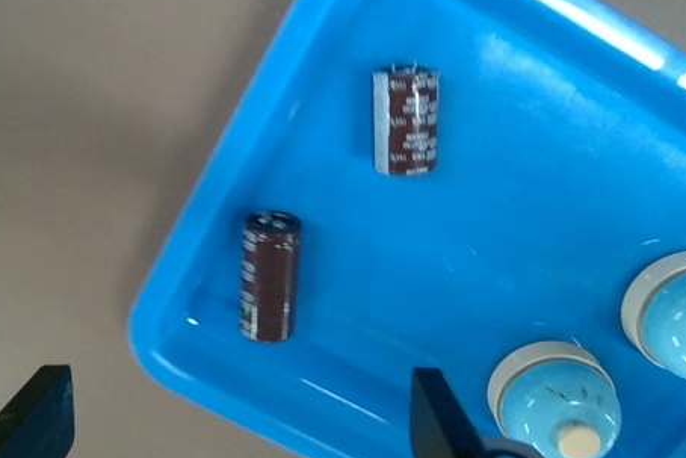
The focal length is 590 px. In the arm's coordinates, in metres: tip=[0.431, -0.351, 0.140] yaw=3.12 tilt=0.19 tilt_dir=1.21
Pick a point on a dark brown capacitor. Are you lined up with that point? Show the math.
Dark brown capacitor: at (271, 233)
Spot straight below the gripper: (271, 245)
Error right in the picture ≈ 0.000 m
Error up in the picture ≈ 0.006 m
Picture right, in the arm's axes = (cos(yaw), sin(yaw)) = (cos(3.12), sin(3.12)) = (-1.000, 0.022)
Picture up, in the arm's axes = (-sin(yaw), cos(yaw)) = (-0.022, -1.000)
Move = error right * picture right + error up * picture up = 0.000 * (-1.000, 0.022) + 0.006 * (-0.022, -1.000) = (0.000, -0.006) m
New position = tip + move = (0.431, -0.351) + (0.000, -0.006) = (0.431, -0.357) m
Length of the move = sqrt(0.000^2 + (-0.006)^2) = 0.006 m
Lined up (within 0.02 m)? 0.006 < 0.02, so yes
